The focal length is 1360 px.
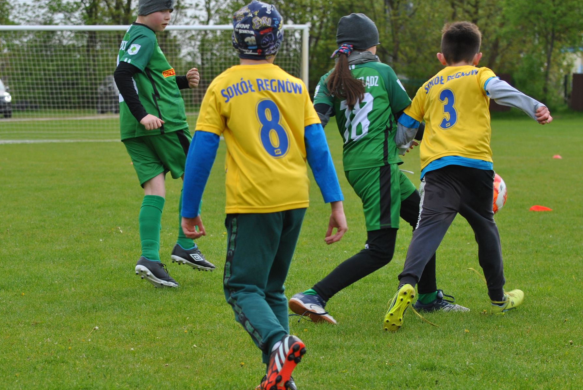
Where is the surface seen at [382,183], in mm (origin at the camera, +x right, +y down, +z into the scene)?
(556, -70, 8339)

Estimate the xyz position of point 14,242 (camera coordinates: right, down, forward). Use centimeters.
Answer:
(-259, 45, 1270)

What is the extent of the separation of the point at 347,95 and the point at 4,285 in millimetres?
3121

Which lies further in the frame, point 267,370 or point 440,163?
point 440,163

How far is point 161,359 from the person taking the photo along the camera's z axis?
709cm

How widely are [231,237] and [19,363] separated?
1.58 meters

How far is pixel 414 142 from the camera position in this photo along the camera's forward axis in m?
9.07

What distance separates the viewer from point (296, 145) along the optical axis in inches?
240

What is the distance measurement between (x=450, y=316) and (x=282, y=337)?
10.2 ft

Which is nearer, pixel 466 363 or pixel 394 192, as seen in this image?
pixel 466 363

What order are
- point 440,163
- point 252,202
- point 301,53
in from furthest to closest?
1. point 301,53
2. point 440,163
3. point 252,202

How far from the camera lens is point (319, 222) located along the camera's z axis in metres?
15.1

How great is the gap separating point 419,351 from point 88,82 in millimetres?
31426

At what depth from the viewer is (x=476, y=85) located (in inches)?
321

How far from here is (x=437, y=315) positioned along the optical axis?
28.6ft

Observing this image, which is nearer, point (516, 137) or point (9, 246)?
point (9, 246)

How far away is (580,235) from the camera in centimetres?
1363

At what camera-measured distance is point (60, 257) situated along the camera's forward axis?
11.7 meters

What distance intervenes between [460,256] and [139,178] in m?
3.22

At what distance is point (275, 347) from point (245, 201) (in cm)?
66

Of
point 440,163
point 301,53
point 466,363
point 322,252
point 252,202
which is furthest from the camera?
point 301,53

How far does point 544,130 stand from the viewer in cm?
4544

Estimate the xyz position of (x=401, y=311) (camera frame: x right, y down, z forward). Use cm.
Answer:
(63, 67, 780)
